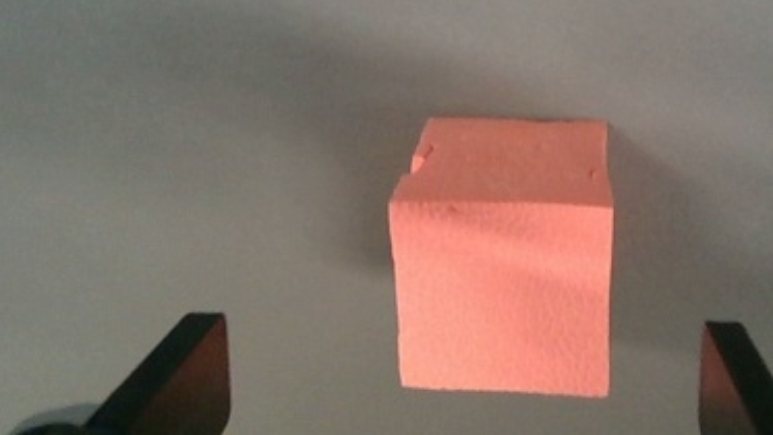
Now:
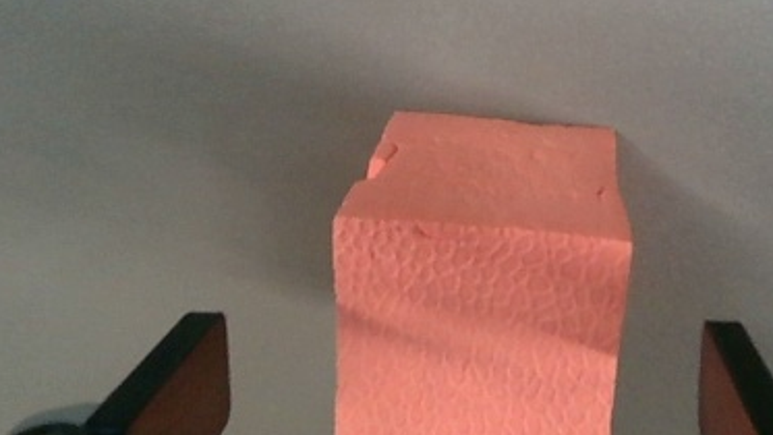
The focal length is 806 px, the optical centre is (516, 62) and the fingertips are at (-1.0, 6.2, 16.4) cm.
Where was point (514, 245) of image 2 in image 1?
[525, 215]
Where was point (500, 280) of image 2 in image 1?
[516, 243]
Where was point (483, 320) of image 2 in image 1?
[506, 274]
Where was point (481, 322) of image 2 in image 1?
[505, 275]
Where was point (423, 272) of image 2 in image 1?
[458, 240]
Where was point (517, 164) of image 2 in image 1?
[526, 154]
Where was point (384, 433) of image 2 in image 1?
[436, 365]
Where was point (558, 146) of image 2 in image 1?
[559, 138]
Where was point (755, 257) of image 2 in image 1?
[731, 220]
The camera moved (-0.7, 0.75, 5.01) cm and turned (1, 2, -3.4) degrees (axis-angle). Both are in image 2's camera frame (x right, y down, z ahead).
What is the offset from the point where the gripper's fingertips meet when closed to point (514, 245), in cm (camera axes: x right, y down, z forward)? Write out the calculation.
In image 1: (525, 215)
Lens distortion: small
Without the rotation = (525, 215) rotated by (-1, -2, 3.4) degrees = (487, 229)
Shift in x = 487 − 514 = -27 px
Pixels from centre = 487 − 516 = -29 px
Depth = (focal length × move right − pixels from centre × move ahead) ÷ shift = (806 × (-0.7) − (-29) × 5.01) ÷ (-27) = (-564.2 − (-145.29)) ÷ (-27) = -418.91 ÷ (-27) = 15.5 cm
Right of the camera = (x − centre x) × depth ÷ focal length = (514 − 516) × 15.5 ÷ 806 = 0.0 cm
Down from the camera = (y − centre y) × depth ÷ focal length = (245 − 62) × 15.5 ÷ 806 = 3.5 cm
Offset = (right, down, depth) − fingertips = (0.0, 3.5, 15.5) − (-1.0, 6.2, 16.4) = (1.0, -2.7, -0.9) cm
Would closing now pinch that exact spot? no
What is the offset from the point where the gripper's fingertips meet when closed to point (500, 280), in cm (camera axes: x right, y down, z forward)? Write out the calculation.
In image 1: (516, 243)
Lens distortion: small
Without the rotation = (516, 243) rotated by (-1, -2, 3.4) degrees = (477, 257)
Shift in x = 477 − 500 = -23 px
Pixels from centre = 477 − 516 = -39 px
Depth = (focal length × move right − pixels from centre × move ahead) ÷ shift = (806 × (-0.7) − (-39) × 5.01) ÷ (-23) = (-564.2 − (-195.39)) ÷ (-23) = -368.81 ÷ (-23) = 16.0 cm
Right of the camera = (x − centre x) × depth ÷ focal length = (500 − 516) × 16.0 ÷ 806 = -0.3 cm
Down from the camera = (y − centre y) × depth ÷ focal length = (280 − 62) × 16.0 ÷ 806 = 4.3 cm
Offset = (right, down, depth) − fingertips = (-0.3, 4.3, 16.0) − (-1.0, 6.2, 16.4) = (0.7, -1.9, -0.4) cm
Would closing now pinch that exact spot? no
